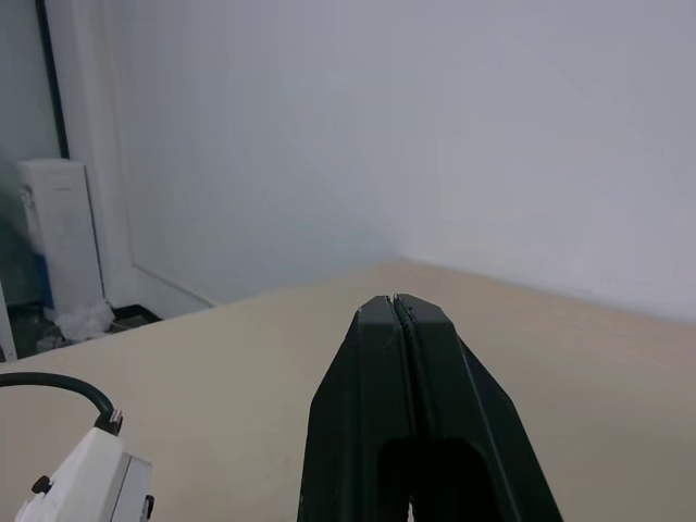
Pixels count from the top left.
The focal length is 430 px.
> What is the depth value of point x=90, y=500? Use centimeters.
14.1cm
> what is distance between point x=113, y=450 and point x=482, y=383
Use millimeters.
144mm
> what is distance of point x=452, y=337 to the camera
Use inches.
2.9in
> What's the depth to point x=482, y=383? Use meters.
0.068m
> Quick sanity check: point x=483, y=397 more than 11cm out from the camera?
no
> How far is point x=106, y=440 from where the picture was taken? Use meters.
0.154m
